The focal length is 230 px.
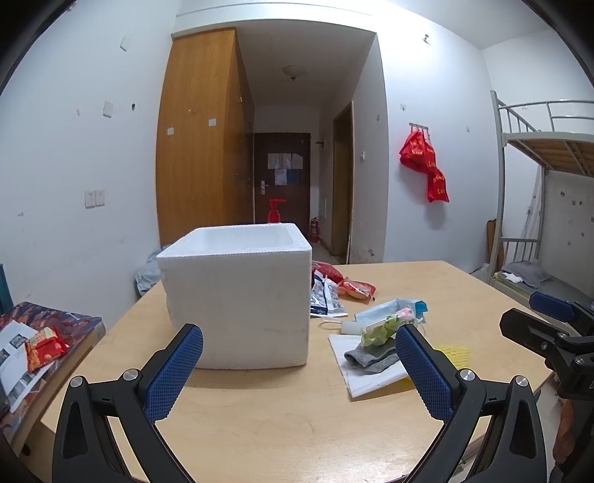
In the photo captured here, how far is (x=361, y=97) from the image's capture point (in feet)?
6.12

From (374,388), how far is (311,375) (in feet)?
0.27

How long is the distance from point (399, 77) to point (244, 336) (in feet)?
7.17

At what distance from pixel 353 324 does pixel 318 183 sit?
4.08 m

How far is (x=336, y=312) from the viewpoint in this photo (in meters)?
0.42

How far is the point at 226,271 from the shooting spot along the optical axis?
9.00 inches

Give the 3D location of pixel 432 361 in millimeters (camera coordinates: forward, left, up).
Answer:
(71, -52, -40)

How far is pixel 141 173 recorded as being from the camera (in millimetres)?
1276

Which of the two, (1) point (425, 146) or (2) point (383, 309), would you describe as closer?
(2) point (383, 309)

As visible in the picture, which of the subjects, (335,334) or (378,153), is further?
(378,153)

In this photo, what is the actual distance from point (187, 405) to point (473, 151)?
8.655ft

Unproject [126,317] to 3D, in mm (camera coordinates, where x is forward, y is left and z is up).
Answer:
(367, 359, -122)

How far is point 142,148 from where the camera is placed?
4.035ft

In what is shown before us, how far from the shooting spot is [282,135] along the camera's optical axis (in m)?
3.80

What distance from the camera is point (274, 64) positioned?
6.577 ft

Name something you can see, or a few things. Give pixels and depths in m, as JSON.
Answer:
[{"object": "white foam box", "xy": [238, 297], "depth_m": 0.239}]

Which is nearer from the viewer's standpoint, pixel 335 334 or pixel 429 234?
pixel 335 334

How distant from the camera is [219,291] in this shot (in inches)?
9.23
